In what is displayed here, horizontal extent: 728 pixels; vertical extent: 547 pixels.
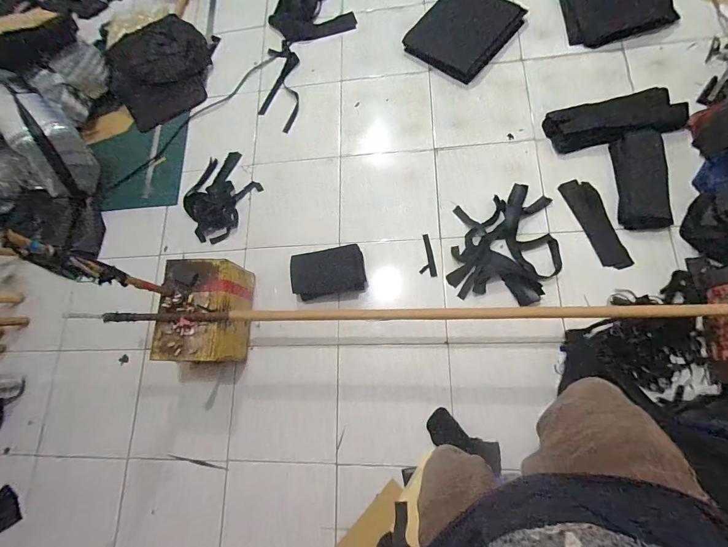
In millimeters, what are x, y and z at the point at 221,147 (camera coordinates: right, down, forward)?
(-664, -587, 1603)

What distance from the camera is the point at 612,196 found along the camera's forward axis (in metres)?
1.268

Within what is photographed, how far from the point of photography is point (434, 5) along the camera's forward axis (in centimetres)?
154.7

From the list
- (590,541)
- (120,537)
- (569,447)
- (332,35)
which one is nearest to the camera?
(590,541)

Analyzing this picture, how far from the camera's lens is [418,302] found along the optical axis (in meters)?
1.293

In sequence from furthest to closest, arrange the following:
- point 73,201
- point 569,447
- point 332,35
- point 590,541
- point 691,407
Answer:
point 332,35
point 73,201
point 691,407
point 569,447
point 590,541

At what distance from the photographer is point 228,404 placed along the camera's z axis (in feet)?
4.236

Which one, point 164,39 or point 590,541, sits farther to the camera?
point 164,39

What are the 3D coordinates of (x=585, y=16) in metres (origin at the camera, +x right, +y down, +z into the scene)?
(0.939, -1.088, 1.462)

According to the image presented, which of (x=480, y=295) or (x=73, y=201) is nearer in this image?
(x=480, y=295)

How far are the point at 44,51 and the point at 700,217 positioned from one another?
8.659ft

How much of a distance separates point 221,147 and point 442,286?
1194 mm

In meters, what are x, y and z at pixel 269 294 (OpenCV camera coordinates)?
(-0.411, 0.092, 1.491)

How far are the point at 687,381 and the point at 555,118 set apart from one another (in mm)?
992

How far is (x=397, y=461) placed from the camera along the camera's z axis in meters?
1.153

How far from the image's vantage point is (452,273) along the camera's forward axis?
1.289 meters

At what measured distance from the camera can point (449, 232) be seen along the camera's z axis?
1.313m

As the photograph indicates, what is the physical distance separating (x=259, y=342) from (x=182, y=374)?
0.350 metres

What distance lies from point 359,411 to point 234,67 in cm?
165.7

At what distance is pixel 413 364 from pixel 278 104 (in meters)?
1.280

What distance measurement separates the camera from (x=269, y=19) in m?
1.638

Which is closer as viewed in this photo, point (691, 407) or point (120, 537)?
point (691, 407)

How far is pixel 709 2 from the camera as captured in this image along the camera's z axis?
136.0 cm
